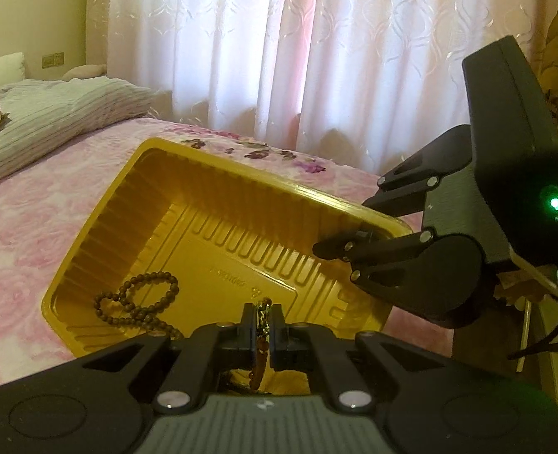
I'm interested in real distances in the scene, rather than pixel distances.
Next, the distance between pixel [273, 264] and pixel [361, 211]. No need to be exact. 10 centimeters
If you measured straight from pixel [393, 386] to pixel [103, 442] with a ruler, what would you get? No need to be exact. 7 centimeters
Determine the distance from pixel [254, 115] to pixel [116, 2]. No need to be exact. 112 centimeters
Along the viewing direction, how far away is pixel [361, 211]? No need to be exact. 21 centimeters
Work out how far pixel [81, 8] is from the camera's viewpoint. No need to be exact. 134 centimeters
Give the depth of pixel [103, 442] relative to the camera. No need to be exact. 4 centimeters
